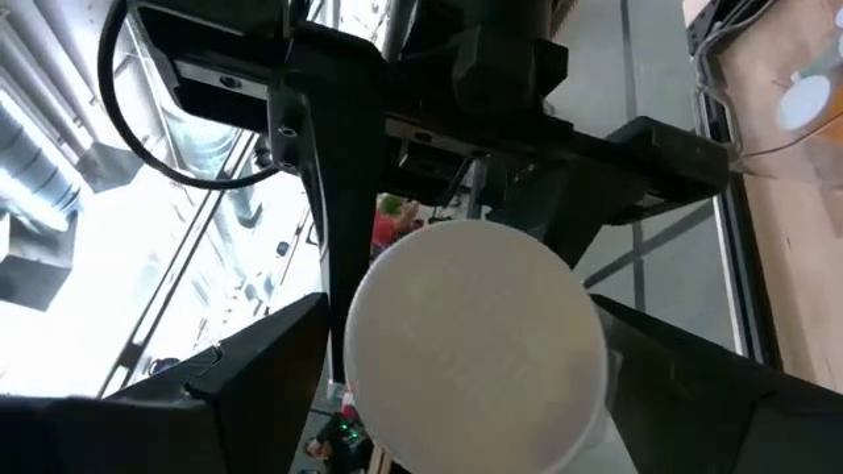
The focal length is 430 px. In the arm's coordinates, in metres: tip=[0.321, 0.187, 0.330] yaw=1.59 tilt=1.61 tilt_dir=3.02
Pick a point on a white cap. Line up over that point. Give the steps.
White cap: pixel (468, 344)
Spot straight below the gripper: (463, 314)
Error right in the image ≈ 0.008 m
Error up in the image ≈ -0.036 m
Image right, in the arm's axes = (cos(yaw), sin(yaw)) = (cos(1.59), sin(1.59)) = (-0.019, 1.000)
Image up, in the arm's axes = (-sin(yaw), cos(yaw)) = (-1.000, -0.019)
Move = error right × image right + error up × image up = 0.008 × (-0.019, 1.000) + (-0.036) × (-1.000, -0.019) = (0.036, 0.009) m
Target = tip + move = (0.321, 0.187) + (0.036, 0.009) = (0.357, 0.196) m
Length of the move = √(0.036² + 0.009²) = 0.037 m
Lined up before moving (within 0.02 m)? 0.037 ≥ 0.02, so no
